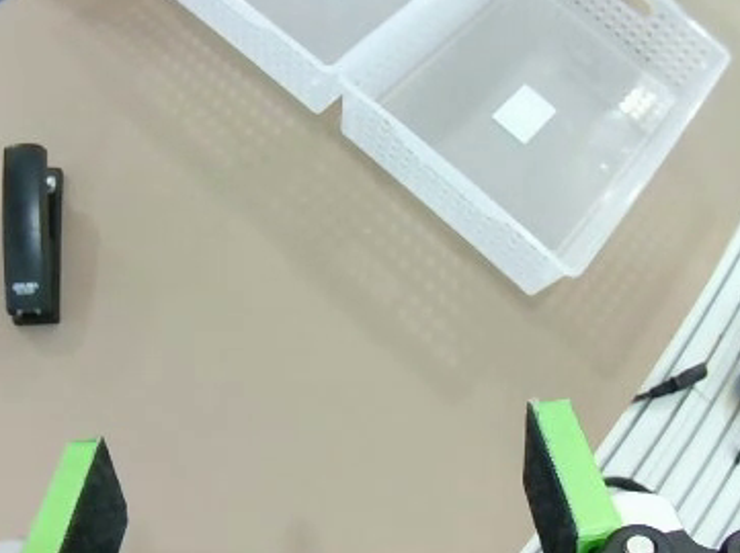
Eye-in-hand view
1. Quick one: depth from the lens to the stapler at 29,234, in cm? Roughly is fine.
44 cm
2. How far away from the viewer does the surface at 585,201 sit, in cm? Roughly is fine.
58 cm
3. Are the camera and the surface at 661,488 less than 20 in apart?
no
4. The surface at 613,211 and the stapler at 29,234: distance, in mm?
396 mm
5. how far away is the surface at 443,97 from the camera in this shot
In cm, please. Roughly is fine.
59 cm
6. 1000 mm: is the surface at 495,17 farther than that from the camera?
no
